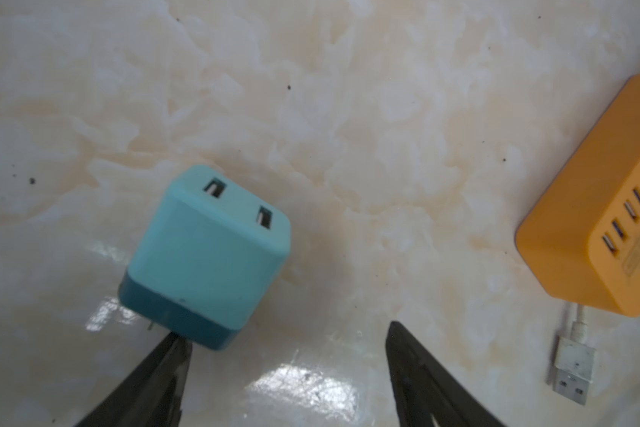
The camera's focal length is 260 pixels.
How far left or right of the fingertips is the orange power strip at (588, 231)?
130 mm right

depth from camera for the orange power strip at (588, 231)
111 mm

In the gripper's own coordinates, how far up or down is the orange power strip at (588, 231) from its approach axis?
24 mm up

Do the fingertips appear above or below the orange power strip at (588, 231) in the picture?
below

